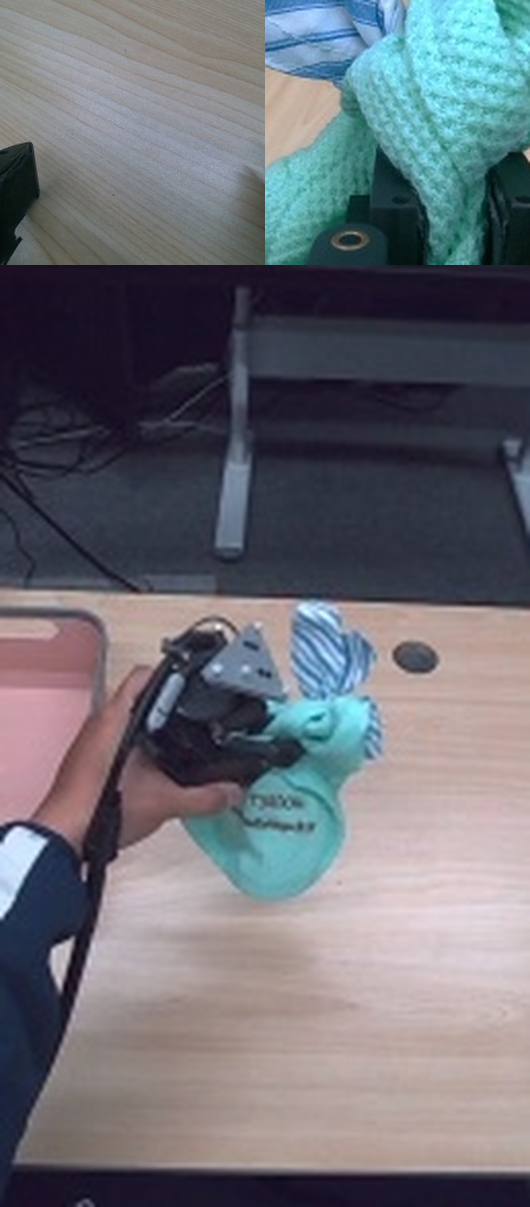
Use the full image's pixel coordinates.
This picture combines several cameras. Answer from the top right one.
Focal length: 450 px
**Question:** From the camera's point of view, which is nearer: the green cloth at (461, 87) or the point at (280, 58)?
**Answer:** The green cloth at (461, 87)

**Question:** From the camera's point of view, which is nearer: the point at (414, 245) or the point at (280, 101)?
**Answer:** The point at (414, 245)

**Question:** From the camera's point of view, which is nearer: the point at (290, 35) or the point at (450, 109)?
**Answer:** The point at (450, 109)

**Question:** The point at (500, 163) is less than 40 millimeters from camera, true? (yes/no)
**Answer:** No

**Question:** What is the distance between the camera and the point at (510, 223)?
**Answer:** 78 millimeters

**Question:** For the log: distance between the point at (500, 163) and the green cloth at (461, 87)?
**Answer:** 20 millimeters

